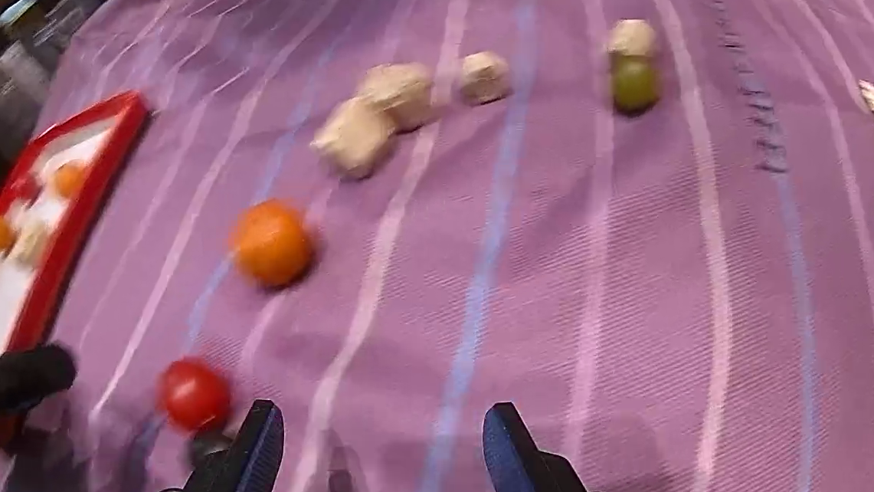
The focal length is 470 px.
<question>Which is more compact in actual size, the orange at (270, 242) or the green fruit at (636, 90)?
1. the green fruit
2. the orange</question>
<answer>1</answer>
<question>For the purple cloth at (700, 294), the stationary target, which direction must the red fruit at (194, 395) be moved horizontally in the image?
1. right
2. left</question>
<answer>1</answer>
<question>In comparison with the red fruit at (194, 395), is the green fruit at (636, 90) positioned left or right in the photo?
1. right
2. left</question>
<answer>1</answer>
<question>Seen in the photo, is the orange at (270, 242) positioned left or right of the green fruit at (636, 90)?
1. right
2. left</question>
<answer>2</answer>
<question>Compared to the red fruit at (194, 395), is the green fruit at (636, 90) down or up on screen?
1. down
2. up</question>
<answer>2</answer>
